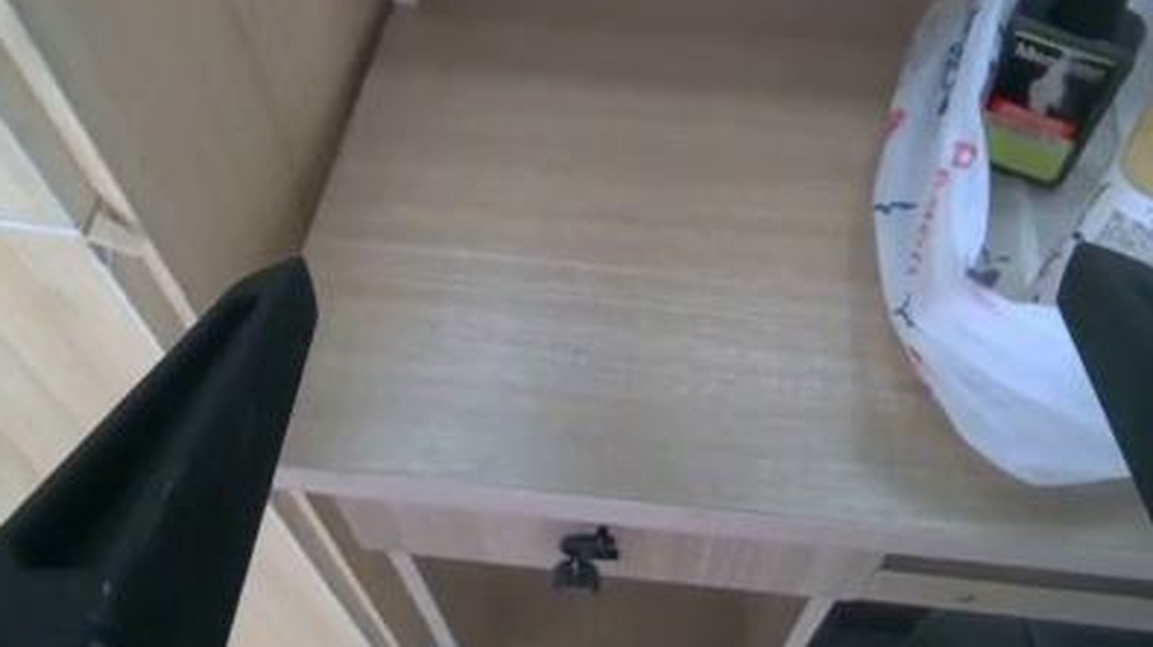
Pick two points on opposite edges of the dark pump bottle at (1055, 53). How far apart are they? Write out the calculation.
Physical span ≈ 6.1 cm
Edges: (1006, 34), (1123, 81)
Span in the image = √((1123 − 1006)² + (81 − 34)²) = 126 px
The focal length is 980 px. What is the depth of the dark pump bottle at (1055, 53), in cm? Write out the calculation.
Distance = focal length × physical span / span in the image = 980 × 6.1 / 126 = 47.4 cm
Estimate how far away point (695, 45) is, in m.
0.620
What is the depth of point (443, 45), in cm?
61.7
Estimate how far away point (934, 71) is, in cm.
53.7
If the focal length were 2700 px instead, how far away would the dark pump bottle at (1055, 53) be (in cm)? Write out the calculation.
Distance = focal length × physical span / span in the image = 2700 × 6.1 / 126 = 130.7 cm
